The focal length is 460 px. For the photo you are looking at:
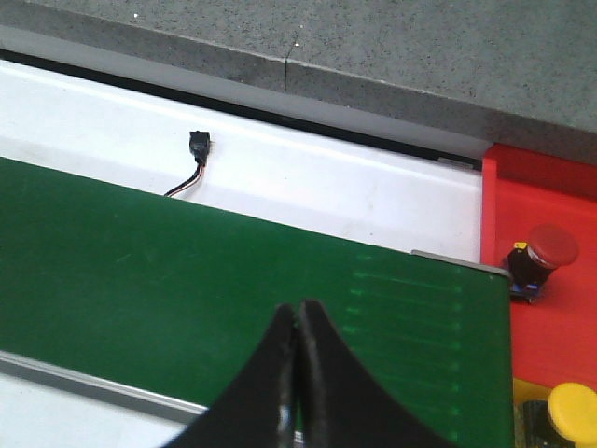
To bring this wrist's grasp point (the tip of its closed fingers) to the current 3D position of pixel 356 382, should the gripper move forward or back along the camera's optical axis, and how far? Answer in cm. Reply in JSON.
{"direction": "back", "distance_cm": 4.0}

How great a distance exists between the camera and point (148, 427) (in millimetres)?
338

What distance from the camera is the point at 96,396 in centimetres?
33.5

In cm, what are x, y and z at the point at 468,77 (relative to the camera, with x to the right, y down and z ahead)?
(16.7, -13.1, 44.5)

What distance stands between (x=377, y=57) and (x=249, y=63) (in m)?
0.126

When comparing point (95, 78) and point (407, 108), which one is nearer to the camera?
point (407, 108)

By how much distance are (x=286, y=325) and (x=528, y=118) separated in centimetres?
40.0

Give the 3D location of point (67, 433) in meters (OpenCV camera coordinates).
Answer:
(-0.164, 0.158, 0.333)

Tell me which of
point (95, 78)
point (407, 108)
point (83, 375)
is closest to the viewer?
point (83, 375)

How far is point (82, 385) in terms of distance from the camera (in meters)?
0.319

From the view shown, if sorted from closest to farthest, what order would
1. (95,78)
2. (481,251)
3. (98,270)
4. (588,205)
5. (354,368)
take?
(354,368)
(98,270)
(481,251)
(588,205)
(95,78)

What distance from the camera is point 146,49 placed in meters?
0.479

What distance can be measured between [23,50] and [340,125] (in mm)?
392

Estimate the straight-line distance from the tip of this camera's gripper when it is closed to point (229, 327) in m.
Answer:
0.208

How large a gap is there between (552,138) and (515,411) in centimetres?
24.5

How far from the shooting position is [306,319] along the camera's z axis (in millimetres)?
101

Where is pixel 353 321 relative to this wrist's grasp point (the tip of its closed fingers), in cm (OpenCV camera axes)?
(3.7, 4.4, 20.5)

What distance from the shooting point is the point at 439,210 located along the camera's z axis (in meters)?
0.467

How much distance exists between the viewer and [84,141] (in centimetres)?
49.4

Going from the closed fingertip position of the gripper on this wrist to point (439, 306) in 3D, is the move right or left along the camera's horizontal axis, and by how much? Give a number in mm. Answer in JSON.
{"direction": "right", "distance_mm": 100}

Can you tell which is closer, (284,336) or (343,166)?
(284,336)

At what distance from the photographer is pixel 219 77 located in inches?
18.89

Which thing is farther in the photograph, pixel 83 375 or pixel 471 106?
pixel 471 106

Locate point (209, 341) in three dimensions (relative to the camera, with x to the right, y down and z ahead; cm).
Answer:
(-5.8, 8.5, 30.8)

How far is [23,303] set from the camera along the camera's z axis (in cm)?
31.5

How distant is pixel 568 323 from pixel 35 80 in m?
0.613

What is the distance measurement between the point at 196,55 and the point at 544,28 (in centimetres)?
37.3
